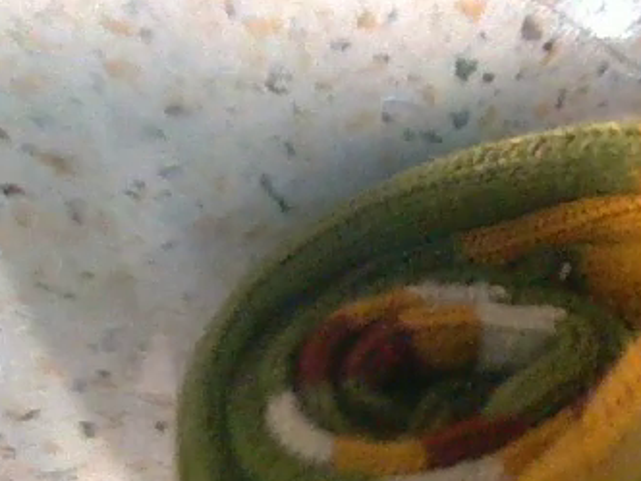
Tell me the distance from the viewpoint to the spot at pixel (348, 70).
8.7 cm

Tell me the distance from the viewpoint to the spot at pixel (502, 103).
9.2 cm

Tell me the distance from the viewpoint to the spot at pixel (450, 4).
8.4 cm

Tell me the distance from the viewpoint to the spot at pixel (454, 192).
8.3 cm

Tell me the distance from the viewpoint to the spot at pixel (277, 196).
9.4 cm

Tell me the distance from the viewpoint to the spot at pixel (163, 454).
11.8 cm

